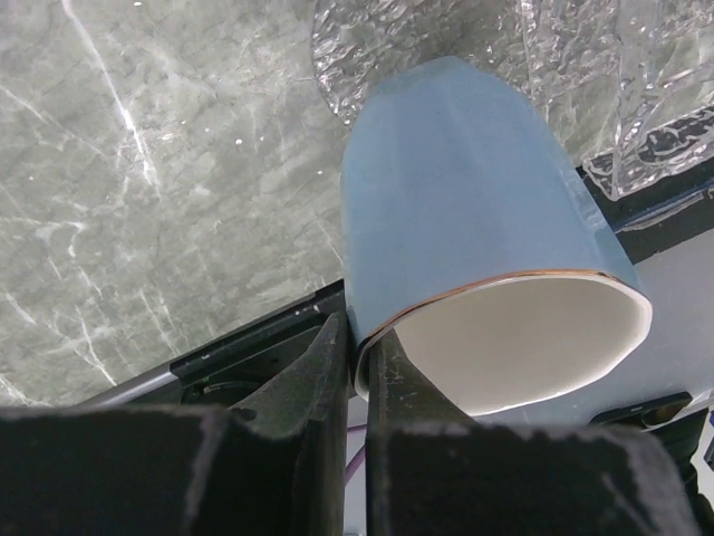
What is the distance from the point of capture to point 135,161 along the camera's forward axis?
234 millimetres

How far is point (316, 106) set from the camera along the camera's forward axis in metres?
0.23

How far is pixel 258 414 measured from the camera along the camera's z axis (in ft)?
0.24

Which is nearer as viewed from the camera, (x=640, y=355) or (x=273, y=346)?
(x=273, y=346)

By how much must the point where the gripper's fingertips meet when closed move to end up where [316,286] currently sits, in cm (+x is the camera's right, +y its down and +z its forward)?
(-2.9, -0.6, 17.2)

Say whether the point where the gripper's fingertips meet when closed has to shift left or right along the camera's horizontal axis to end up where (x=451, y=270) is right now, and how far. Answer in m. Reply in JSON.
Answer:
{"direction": "right", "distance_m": 0.018}

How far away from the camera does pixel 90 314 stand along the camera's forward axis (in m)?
0.30

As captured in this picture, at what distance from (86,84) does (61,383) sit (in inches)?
8.72

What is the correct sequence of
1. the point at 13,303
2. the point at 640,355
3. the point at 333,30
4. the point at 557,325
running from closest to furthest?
the point at 557,325 → the point at 333,30 → the point at 13,303 → the point at 640,355

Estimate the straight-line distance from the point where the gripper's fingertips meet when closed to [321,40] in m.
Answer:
0.13

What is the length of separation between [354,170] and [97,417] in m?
0.12

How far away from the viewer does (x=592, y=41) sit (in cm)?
23.6

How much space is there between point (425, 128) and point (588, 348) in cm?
8.6

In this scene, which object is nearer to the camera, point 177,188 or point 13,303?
point 177,188

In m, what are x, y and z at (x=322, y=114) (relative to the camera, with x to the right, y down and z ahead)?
(-0.016, -0.075, 0.236)

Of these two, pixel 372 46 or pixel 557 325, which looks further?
pixel 372 46

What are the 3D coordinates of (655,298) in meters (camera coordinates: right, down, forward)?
(0.273, 0.028, 0.422)

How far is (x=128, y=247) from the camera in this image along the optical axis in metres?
0.27

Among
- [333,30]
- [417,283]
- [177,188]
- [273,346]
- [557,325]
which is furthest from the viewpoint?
[273,346]

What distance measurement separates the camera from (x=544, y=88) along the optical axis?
250 mm

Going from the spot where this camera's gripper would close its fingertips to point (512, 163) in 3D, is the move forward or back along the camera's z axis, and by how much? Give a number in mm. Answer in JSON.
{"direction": "back", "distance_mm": 25}

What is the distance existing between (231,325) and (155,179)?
12.1 centimetres

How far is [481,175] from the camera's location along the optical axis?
0.12 meters

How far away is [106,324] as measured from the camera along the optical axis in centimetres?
30.6

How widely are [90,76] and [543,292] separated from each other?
0.20m

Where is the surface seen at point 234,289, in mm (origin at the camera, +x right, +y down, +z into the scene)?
(-76, 14, 307)

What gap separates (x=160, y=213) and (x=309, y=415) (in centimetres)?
21.2
